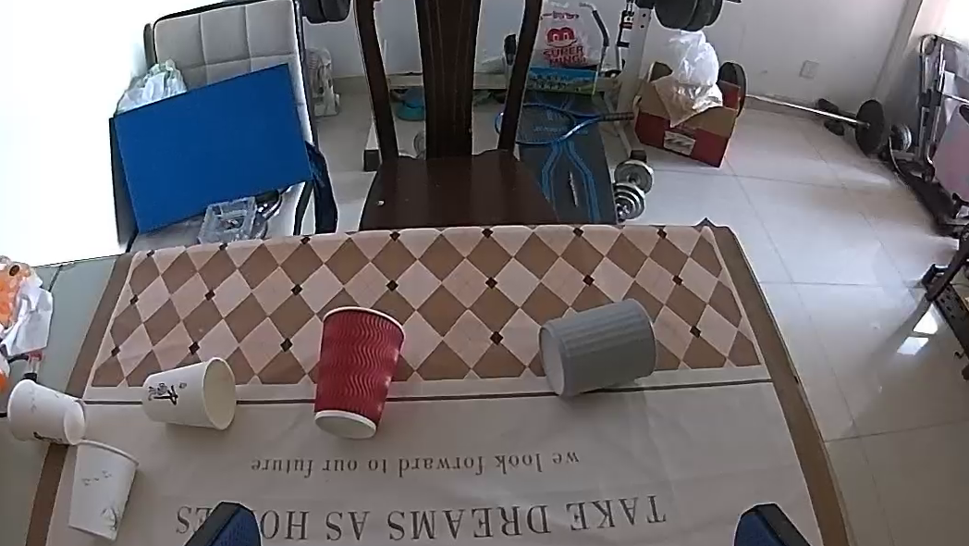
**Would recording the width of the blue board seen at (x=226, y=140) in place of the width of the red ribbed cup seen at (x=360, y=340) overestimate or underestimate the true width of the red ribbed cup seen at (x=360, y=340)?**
Overestimate.

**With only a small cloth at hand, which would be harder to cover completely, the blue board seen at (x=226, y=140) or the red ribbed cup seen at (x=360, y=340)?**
The blue board.

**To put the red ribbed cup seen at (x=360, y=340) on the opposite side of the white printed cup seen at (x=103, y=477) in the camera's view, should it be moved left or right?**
Left.

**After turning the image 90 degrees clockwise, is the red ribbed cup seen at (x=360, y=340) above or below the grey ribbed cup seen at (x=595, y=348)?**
Above.

